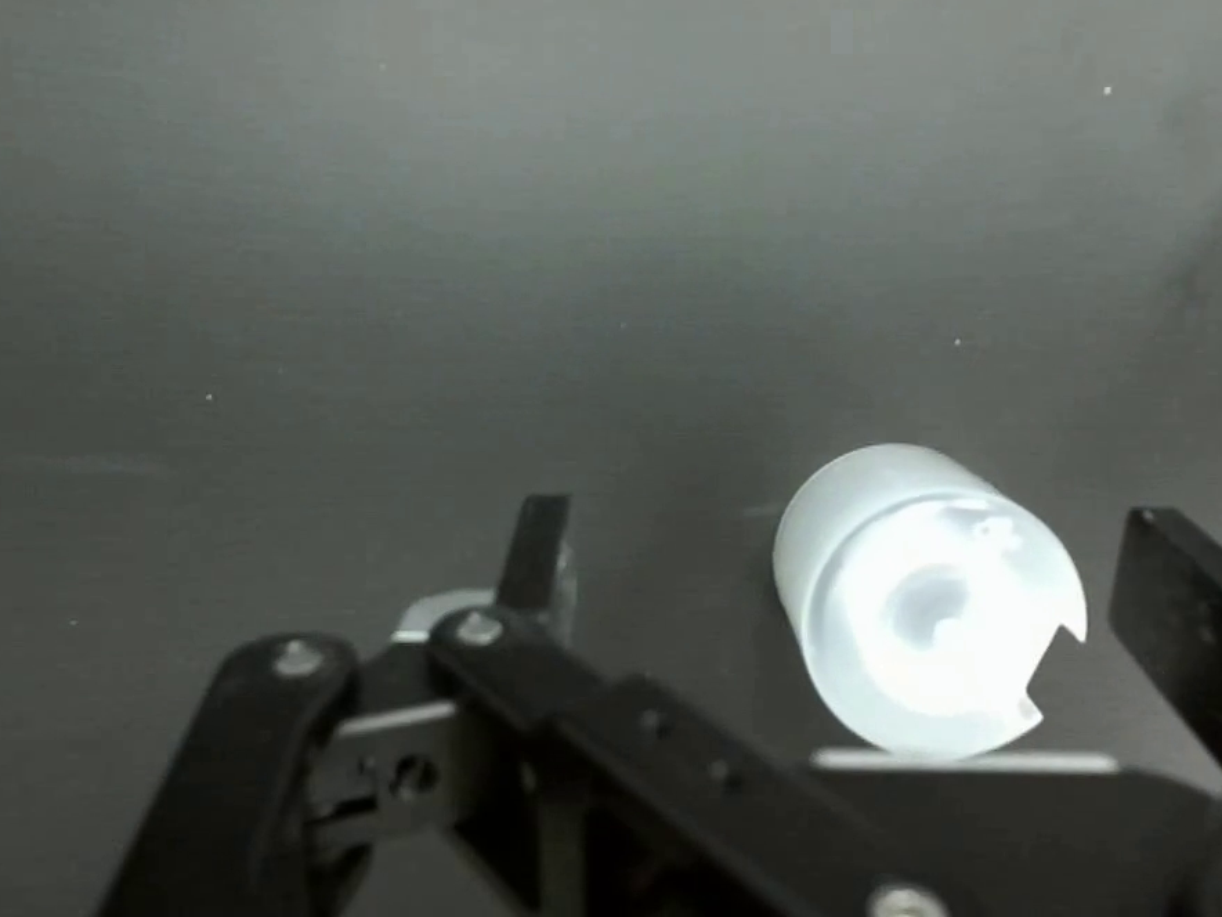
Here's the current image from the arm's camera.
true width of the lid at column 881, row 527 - 6.7 cm
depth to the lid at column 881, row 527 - 21.2 cm
